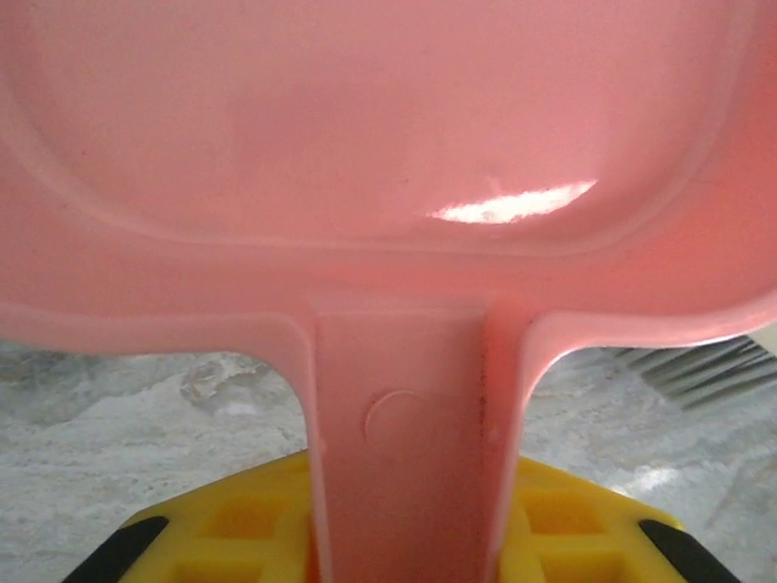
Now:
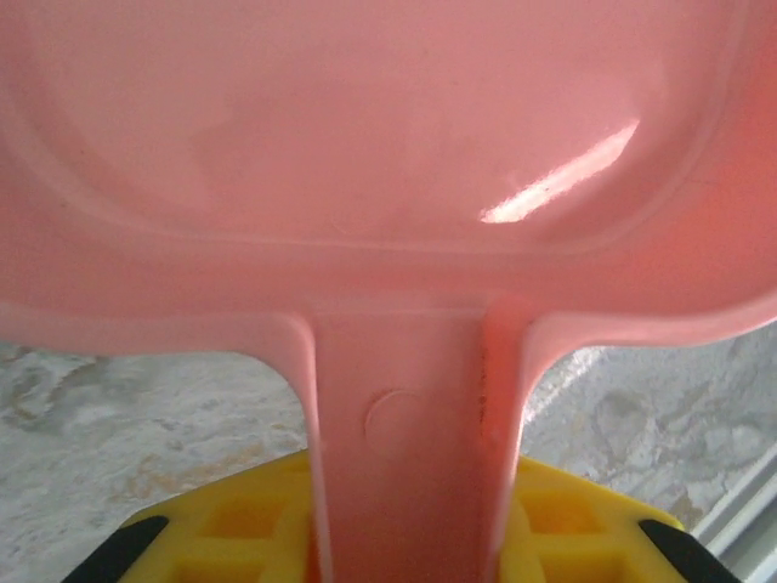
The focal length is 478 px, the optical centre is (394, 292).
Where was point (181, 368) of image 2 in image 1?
hidden
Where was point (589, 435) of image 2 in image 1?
hidden
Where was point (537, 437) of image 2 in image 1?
hidden
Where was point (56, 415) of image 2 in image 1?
[215, 401]
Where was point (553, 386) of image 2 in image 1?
hidden
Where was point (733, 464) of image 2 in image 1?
out of view
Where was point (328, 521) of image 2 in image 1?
on the gripper
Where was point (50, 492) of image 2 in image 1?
[189, 454]
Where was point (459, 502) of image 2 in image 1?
moved
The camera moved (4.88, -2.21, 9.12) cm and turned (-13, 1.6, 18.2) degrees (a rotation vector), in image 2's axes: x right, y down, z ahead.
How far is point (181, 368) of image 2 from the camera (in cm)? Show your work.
Same point in image 1: hidden, so can't triangulate
Depth by eye ~ 21.8 cm
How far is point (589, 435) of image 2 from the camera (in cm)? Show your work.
Same point in image 1: hidden, so can't triangulate
Depth by eye ~ 24.1 cm
